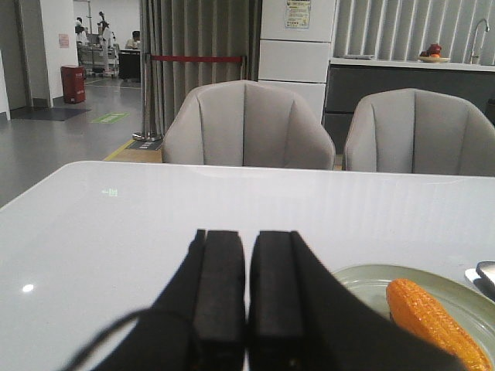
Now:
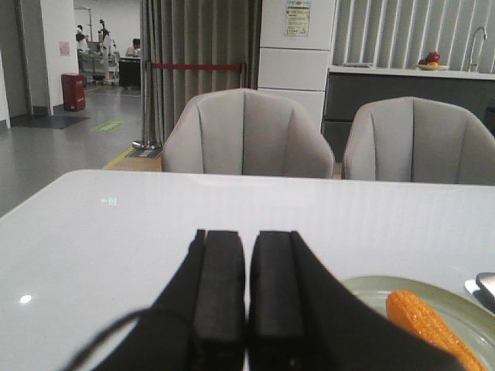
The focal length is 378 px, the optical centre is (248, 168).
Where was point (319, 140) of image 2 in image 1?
[319, 131]
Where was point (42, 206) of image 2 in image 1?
[42, 197]
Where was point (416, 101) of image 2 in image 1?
[418, 93]
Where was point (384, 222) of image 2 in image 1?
[385, 212]
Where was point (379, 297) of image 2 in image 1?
[379, 285]
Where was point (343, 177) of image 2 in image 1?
[343, 168]
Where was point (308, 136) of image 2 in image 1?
[308, 128]
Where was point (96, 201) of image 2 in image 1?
[97, 191]
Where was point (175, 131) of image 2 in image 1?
[176, 122]
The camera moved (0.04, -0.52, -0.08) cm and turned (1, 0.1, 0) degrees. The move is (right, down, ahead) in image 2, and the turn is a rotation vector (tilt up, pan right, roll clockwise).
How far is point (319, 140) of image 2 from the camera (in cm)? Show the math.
In image 1: (319, 131)
Lens distortion: small
Corrected for the turn = (319, 131) rotated by (-1, -0.1, 0) degrees = (318, 138)
Parallax in y = 138 - 140 = -2 px, too small to triangulate
Depth by eye ≈ 109.5 cm
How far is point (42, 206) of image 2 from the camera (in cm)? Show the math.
In image 1: (42, 197)
Lens distortion: small
Corrected for the turn = (42, 197) rotated by (-1, -0.1, 0) degrees = (41, 204)
Parallax in y = 204 - 206 = -2 px, too small to triangulate
Depth by eye ≈ 66.5 cm
